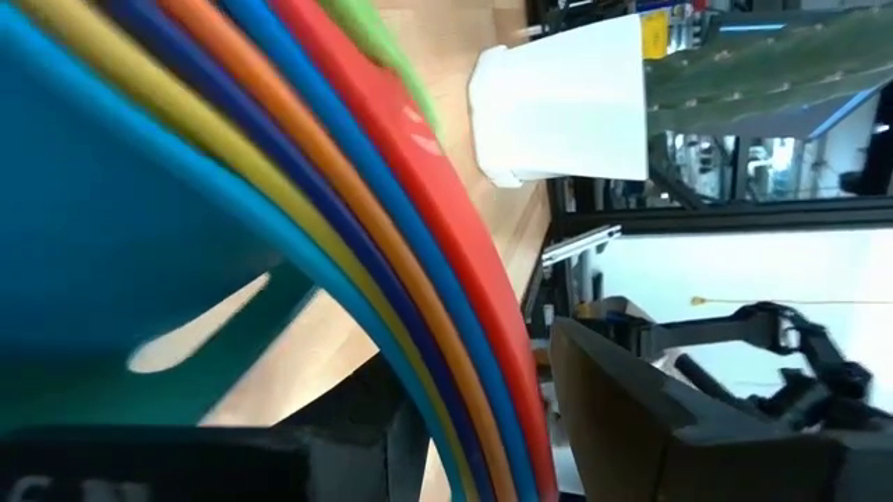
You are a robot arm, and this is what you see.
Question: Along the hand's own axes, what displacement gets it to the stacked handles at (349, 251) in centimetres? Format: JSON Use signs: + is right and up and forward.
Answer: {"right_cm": -2.4, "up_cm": 3.4, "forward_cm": -3.6}

